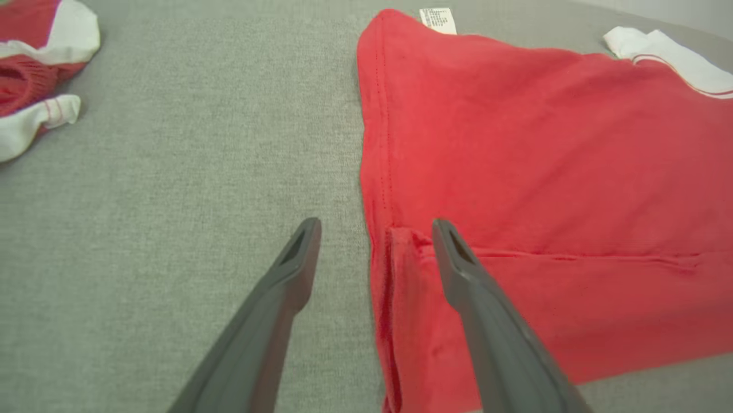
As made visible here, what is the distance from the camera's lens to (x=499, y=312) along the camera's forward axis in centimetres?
6.9

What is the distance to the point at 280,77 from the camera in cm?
18.3

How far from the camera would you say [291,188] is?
15.1 centimetres

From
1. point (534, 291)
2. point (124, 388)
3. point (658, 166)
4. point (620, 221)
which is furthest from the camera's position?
point (658, 166)

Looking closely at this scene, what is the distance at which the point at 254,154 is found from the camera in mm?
156

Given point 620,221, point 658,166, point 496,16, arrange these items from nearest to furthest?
point 620,221, point 658,166, point 496,16

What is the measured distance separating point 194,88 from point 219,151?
0.182ft

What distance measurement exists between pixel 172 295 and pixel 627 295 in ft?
0.798

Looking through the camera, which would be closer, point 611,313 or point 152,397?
point 152,397

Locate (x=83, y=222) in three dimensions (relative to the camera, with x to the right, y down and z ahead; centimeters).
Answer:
(-14.4, 0.3, 13.2)

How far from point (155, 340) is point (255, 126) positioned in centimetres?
12.2

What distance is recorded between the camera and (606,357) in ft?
0.467

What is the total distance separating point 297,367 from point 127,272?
93 millimetres

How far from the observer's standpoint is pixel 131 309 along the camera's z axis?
12.2 centimetres

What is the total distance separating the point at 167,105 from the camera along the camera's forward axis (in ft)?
0.540

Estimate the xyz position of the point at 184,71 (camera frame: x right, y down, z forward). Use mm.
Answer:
(-122, -97, 178)

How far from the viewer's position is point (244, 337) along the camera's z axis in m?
0.062

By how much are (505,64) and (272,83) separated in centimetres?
16.8

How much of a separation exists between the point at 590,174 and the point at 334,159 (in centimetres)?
17.6

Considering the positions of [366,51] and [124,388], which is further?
[366,51]

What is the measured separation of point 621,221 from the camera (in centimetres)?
17.5

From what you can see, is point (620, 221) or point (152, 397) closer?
point (152, 397)

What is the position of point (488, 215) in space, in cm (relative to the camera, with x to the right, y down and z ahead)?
(7.3, -0.1, 16.6)
